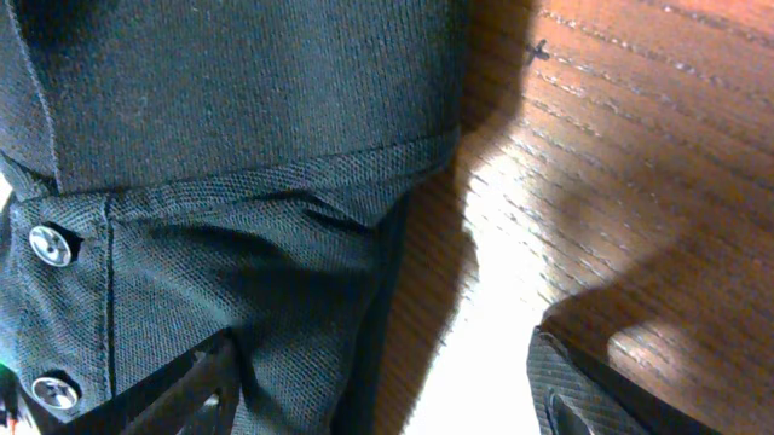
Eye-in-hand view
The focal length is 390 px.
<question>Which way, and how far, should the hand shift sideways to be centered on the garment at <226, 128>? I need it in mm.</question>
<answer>32mm left</answer>
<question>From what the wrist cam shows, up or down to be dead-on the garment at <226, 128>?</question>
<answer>up</answer>
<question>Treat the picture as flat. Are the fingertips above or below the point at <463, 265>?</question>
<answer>below</answer>
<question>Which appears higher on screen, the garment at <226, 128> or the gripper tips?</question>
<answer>the garment at <226, 128></answer>
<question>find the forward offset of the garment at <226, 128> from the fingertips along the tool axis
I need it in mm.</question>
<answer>8mm</answer>
